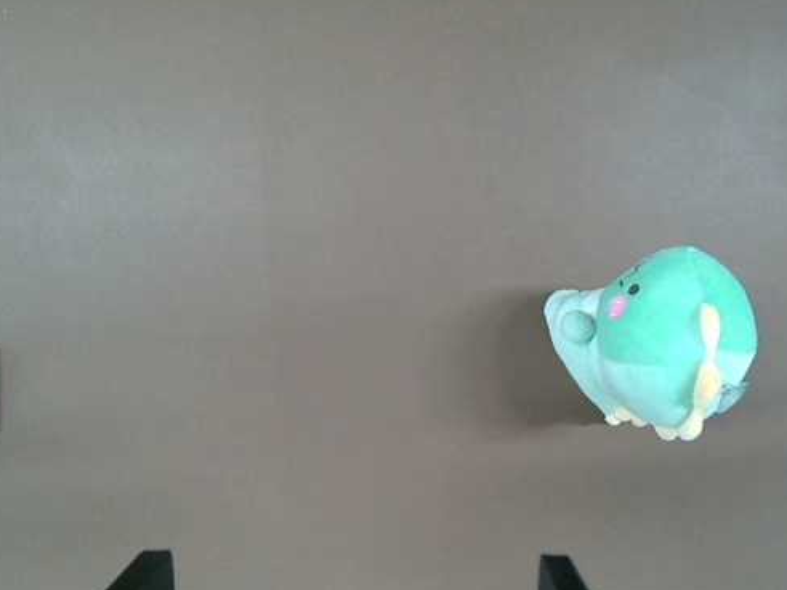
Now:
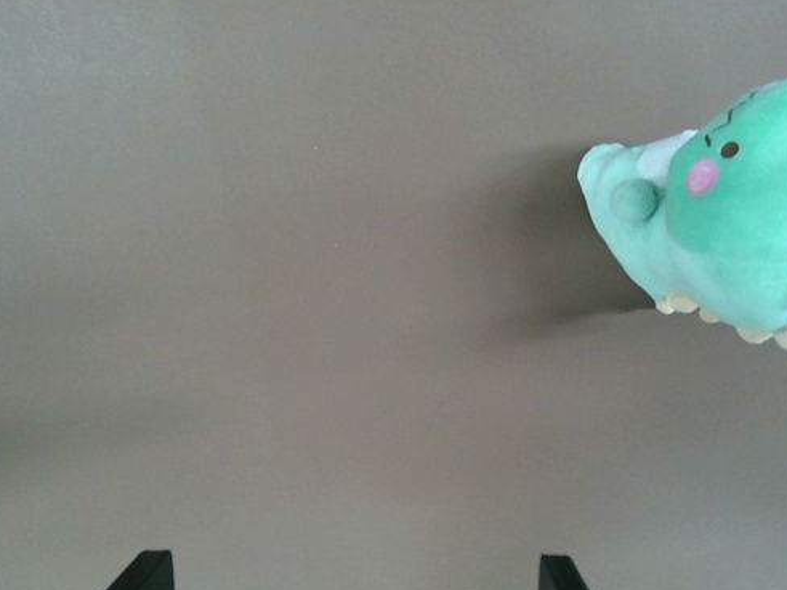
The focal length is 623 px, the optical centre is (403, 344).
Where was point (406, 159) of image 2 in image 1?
[413, 288]
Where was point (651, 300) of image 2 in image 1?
[601, 413]
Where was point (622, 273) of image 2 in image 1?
[580, 391]
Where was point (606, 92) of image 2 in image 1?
[566, 252]
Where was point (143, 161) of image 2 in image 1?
[217, 272]
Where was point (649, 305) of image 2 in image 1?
[601, 418]
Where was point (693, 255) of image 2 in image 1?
[613, 364]
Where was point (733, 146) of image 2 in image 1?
[636, 287]
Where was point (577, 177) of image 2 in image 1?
[544, 312]
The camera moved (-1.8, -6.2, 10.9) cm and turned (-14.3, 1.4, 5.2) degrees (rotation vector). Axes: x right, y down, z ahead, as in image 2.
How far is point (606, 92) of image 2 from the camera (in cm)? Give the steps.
Match in image 1: (566, 252)
Lens distortion: small
Corrected for the turn = (566, 252) rotated by (14.3, -1.4, -5.2) degrees = (544, 69)
Disparity in x = 544 − 606 = -62 px
Pixels from centre = 544 − 403 = 141 px
Depth = (focal length × move right − pixels from centre × move ahead) ÷ disparity = (623 × (-1.8) − 141 × 10.9) ÷ (-62) = (-1121.4 − 1536.9) ÷ (-62) = -2658.3 ÷ (-62) = 42.9 cm
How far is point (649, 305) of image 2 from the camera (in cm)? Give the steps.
Match in image 1: (601, 418)
Lens distortion: small
Corrected for the turn = (601, 418) rotated by (14.3, -1.4, -5.2) degrees = (584, 244)
Disparity in x = 584 − 649 = -65 px
Pixels from centre = 584 − 403 = 181 px
Depth = (focal length × move right − pixels from centre × move ahead) ÷ disparity = (623 × (-1.8) − 181 × 10.9) ÷ (-65) = (-1121.4 − 1972.9) ÷ (-65) = -3094.3 ÷ (-65) = 47.6 cm
